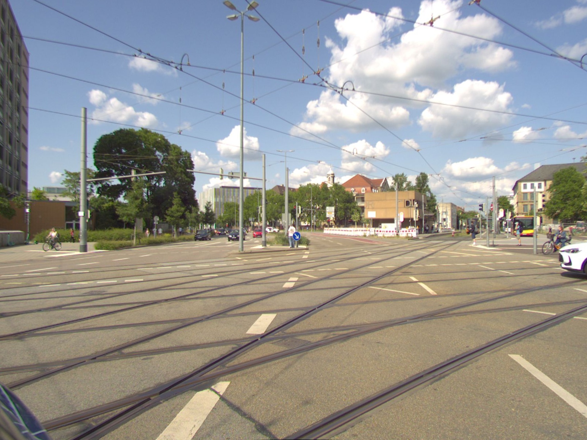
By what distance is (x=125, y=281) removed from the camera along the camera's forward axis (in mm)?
11264

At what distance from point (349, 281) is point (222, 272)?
501 cm

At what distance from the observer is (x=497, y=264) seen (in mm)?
15403

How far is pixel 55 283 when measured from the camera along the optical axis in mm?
11091

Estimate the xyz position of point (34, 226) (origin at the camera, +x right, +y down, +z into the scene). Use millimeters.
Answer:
(-33432, 857, 47754)

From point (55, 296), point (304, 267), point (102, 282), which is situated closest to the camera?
point (55, 296)

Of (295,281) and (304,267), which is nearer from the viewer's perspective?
(295,281)

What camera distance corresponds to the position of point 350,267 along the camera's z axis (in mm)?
14792

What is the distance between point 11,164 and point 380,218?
66335 mm

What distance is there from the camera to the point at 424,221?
6581cm

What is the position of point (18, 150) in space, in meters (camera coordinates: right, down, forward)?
(-53.17, -13.01, 71.52)

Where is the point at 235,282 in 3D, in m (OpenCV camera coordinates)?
(-1.70, 1.77, 10.75)

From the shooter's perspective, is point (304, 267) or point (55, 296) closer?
point (55, 296)

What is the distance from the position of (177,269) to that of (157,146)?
59.6 m

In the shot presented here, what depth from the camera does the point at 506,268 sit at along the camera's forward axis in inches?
555

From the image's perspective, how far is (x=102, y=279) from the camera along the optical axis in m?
11.9

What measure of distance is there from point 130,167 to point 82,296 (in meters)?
62.4

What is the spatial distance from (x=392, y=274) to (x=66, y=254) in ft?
88.9

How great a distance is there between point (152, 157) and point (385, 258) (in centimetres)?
5727

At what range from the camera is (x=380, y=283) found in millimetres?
10377

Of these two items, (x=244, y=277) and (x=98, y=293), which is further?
(x=244, y=277)

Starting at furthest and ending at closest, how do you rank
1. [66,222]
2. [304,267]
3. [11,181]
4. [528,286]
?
[11,181], [66,222], [304,267], [528,286]

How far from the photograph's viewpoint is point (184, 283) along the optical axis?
420 inches
